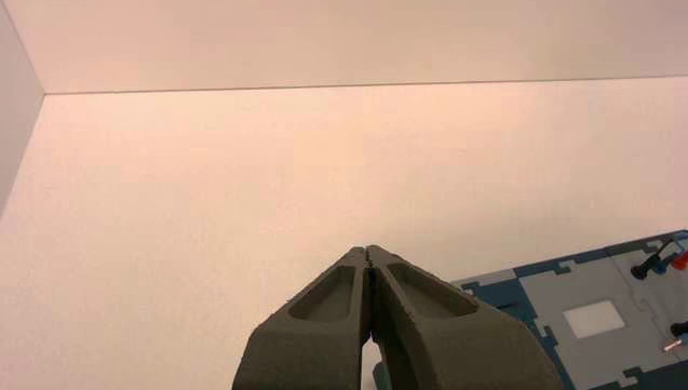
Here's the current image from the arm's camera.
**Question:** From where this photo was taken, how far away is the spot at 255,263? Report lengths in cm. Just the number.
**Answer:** 50.3

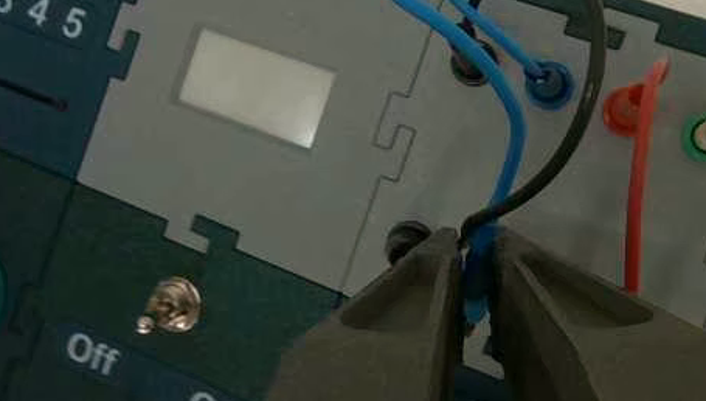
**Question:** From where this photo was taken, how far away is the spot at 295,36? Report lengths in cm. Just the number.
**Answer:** 21.1

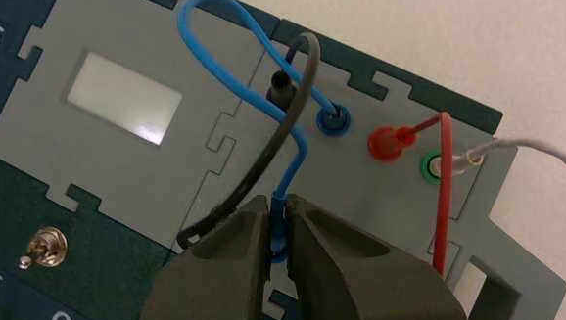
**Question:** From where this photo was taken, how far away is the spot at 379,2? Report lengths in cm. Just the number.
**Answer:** 26.7

